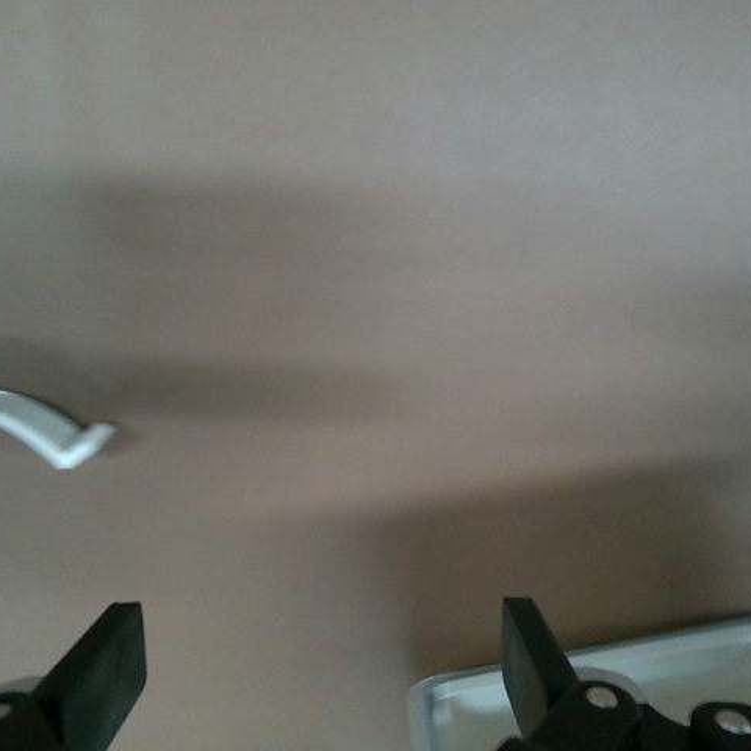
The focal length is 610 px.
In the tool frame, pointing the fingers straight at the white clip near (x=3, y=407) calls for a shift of 7.7 inches to the left and 1.3 inches up.
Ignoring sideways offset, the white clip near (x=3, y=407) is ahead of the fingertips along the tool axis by 7.2 inches.
